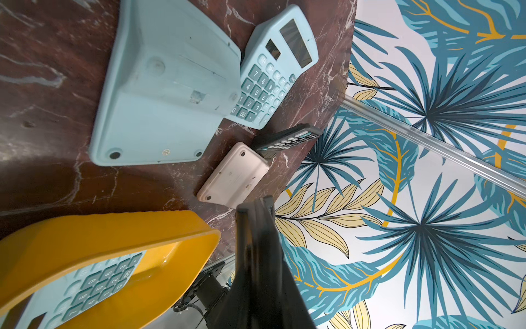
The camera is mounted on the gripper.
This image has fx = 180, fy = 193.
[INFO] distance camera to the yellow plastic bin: 33.0 cm
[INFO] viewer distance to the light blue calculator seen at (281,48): 23.7 cm
